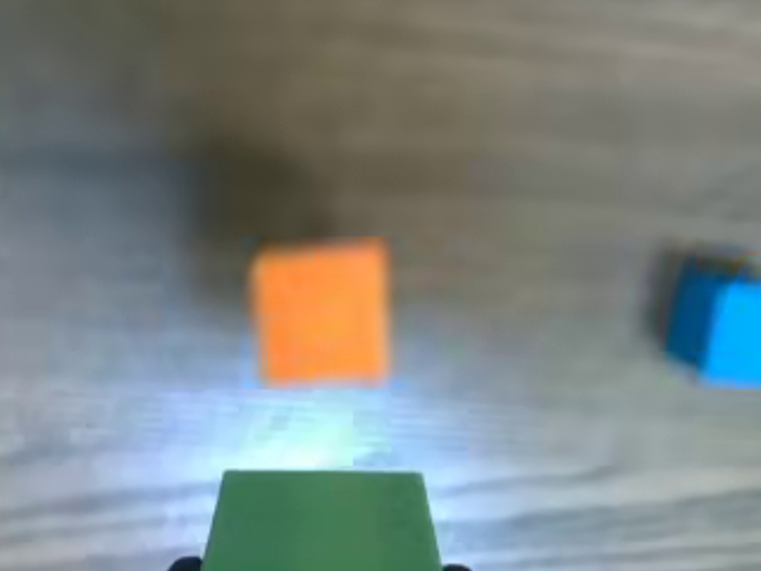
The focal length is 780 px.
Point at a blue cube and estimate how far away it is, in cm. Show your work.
Position in the image: (747, 321)
Edges: (733, 386), (753, 278)
Size in the image = √((753 - 733)² + (386 - 278)²) = 110 px
Real size ≈ 2.9 cm
Depth = focal length × real size / size in the image = 780 × 2.9 / 110 = 20.6 cm
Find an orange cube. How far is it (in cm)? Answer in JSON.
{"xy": [323, 280], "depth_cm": 16.9}
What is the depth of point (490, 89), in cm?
22.0
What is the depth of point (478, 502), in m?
0.25
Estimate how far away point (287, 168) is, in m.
0.23
